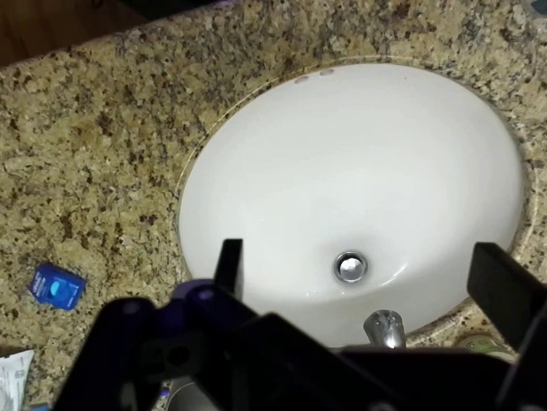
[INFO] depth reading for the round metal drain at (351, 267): 20.4 inches
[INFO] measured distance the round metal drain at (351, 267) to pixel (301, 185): 4.8 inches
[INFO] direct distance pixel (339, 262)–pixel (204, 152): 8.3 inches
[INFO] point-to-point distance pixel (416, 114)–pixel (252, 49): 7.8 inches
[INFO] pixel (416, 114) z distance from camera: 18.6 inches
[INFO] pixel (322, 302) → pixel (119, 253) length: 10.1 inches
